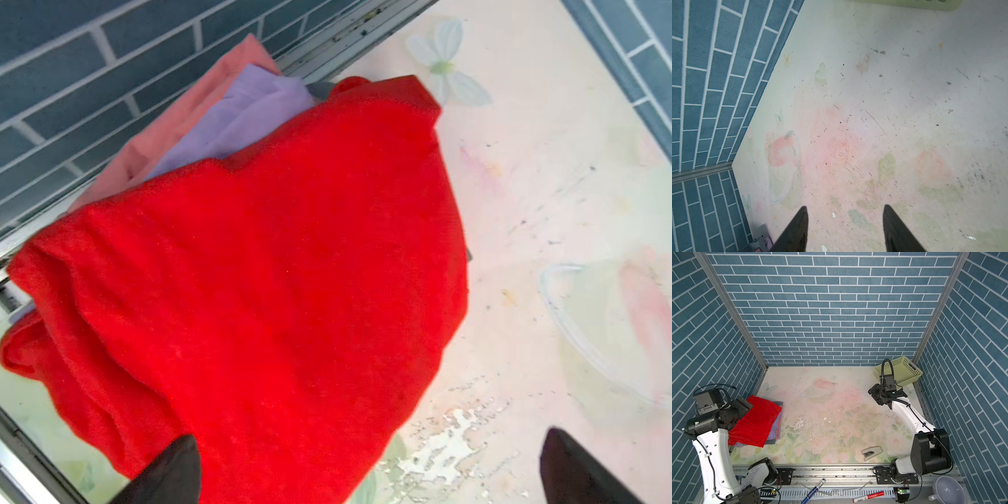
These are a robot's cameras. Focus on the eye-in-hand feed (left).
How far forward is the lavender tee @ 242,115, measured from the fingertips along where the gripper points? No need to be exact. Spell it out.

Eighteen centimetres

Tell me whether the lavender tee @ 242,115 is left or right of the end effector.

Left

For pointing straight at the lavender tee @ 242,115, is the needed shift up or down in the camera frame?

Up

